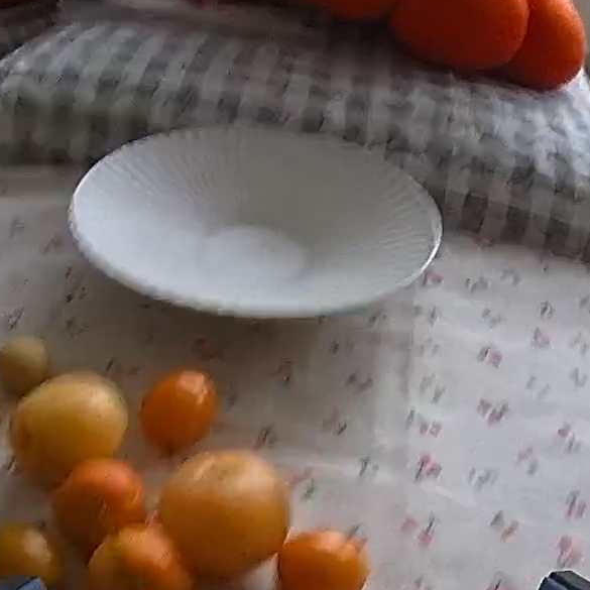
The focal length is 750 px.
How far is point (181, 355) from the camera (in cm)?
38.4
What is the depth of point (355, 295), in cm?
38.1
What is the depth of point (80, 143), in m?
0.504
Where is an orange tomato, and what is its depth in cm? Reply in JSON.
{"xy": [138, 582], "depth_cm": 25.2}
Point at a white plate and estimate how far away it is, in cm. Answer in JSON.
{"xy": [239, 218], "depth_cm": 46.9}
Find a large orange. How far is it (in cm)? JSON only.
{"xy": [223, 509], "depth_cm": 27.1}
